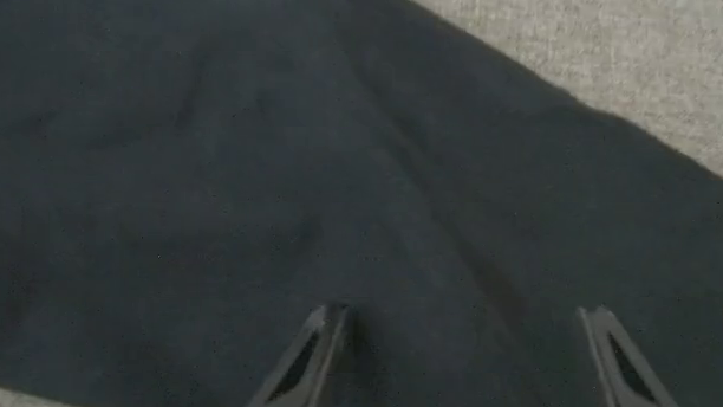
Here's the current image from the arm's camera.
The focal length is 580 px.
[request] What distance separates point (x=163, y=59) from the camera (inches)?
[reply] 5.1 inches
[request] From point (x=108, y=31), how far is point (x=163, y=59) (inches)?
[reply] 0.5 inches
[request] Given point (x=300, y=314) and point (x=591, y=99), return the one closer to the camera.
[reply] point (x=300, y=314)
